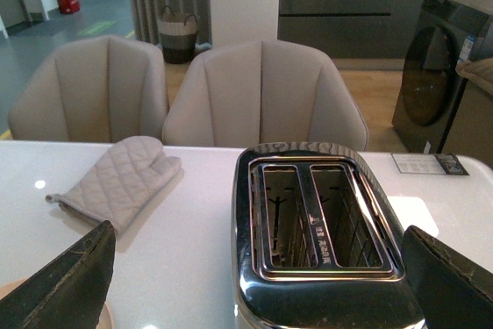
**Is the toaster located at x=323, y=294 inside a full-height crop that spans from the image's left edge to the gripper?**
no

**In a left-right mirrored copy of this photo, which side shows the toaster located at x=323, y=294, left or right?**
left

